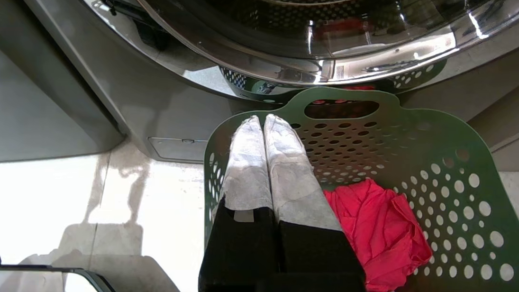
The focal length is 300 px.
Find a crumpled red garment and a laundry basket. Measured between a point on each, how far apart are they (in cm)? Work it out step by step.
Crumpled red garment: at (378, 232), depth ≈ 54.6 cm
Laundry basket: at (406, 155), depth ≈ 50.4 cm
Difference in the image plane ≈ 14.4 cm
Depth difference = 54.6 - 50.4 = 4.2 cm
Distance = √(difference in the image plane² + depth difference²) = √(14.4² + 4.2²) = 15.0 cm
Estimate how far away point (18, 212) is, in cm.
69.5
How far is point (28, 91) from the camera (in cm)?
51.2
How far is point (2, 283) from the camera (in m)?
0.395
